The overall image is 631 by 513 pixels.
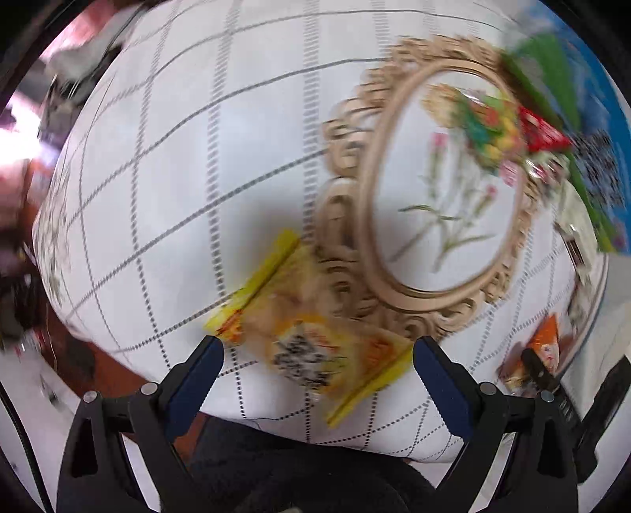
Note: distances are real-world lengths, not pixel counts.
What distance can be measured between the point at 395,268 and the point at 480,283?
0.262ft

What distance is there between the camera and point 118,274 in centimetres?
13.1

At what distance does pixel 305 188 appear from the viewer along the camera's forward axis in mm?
135

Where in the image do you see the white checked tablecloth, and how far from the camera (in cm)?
(189, 166), 12.2 cm

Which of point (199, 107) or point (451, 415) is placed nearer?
point (451, 415)

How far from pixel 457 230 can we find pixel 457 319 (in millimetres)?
70

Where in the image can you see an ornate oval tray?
(446, 197)

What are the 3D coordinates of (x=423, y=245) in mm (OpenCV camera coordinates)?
(71, -15, 147)

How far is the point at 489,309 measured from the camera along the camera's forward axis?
0.164 meters

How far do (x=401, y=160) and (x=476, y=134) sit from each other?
80 mm

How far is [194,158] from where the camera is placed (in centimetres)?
12.2

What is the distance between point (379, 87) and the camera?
0.393ft

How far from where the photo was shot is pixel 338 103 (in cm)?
11.9

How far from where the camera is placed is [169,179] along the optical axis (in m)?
0.122

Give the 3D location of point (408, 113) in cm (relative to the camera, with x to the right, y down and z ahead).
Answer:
(6.0, -10.0, 12.5)

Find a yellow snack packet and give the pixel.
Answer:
(312, 336)

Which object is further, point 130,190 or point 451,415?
point 130,190

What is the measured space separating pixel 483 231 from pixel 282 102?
0.164 m

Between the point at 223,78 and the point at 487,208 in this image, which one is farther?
the point at 487,208

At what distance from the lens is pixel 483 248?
15.1 cm
